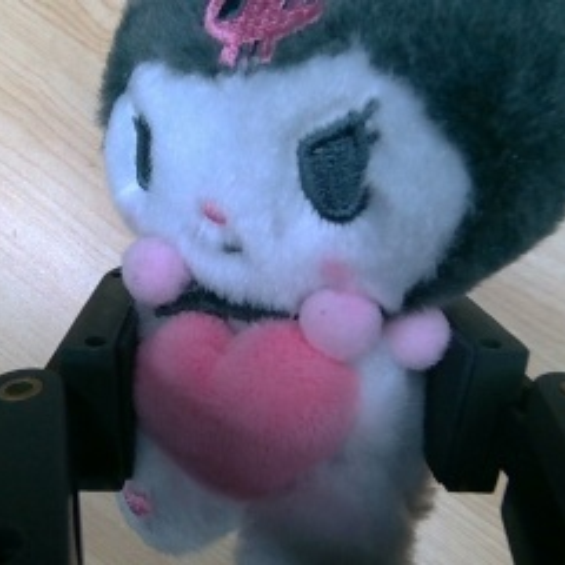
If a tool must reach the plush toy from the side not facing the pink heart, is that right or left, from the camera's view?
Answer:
Right.
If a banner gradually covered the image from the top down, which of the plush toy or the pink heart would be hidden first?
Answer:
The plush toy.
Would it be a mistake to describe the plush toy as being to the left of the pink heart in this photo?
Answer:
Yes.
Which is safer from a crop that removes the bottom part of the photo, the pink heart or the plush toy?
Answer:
The plush toy.
